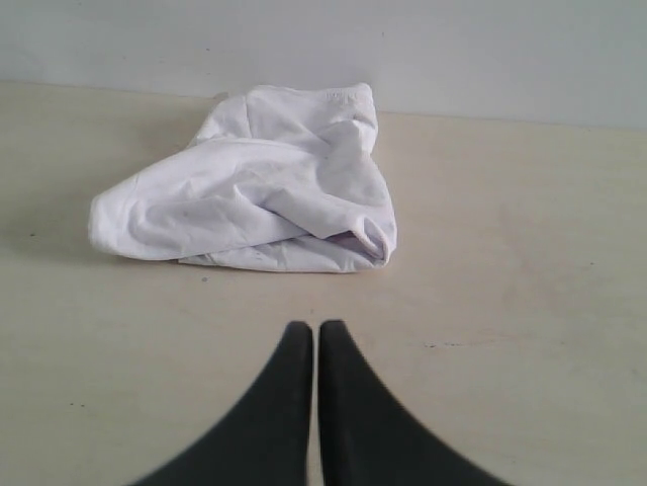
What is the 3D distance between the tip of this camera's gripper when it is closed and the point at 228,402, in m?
0.211

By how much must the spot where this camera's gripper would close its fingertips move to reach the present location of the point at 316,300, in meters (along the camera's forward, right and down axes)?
(0.258, -0.004, 0.026)

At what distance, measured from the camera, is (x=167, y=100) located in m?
0.690

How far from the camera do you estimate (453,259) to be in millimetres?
418

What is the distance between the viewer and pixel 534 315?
36.8cm

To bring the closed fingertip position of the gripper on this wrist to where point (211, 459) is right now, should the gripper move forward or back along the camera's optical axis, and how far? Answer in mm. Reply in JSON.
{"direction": "back", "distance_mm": 56}

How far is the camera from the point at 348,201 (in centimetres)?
41.9

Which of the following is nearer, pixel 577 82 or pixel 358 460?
pixel 358 460

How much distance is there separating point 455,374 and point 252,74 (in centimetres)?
48.5

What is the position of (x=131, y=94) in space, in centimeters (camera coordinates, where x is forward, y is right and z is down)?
(70.7, -26.8, -18.1)

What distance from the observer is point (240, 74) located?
2.194ft

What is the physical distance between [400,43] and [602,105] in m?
0.255

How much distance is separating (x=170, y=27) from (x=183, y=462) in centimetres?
66.7

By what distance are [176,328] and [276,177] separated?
0.170 metres

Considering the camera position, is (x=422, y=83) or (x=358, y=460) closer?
(x=358, y=460)

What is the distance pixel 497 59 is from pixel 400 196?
23.4 centimetres

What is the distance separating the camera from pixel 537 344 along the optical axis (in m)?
0.346

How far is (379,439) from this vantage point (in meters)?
0.070

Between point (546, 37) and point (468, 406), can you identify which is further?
point (546, 37)

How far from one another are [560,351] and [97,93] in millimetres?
661

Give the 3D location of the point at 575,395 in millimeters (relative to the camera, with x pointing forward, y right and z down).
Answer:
(314, 158, 107)

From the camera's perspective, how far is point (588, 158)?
566 millimetres

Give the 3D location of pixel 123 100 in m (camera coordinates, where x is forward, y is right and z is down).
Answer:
(0.689, -0.272, -0.169)

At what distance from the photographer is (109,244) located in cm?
39.0

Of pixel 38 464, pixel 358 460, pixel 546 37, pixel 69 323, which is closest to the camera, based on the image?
pixel 358 460

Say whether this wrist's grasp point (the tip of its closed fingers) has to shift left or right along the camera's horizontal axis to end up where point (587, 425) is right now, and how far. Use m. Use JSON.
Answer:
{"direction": "right", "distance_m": 0.158}

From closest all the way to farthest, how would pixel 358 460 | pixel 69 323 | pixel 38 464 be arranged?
pixel 358 460 → pixel 38 464 → pixel 69 323
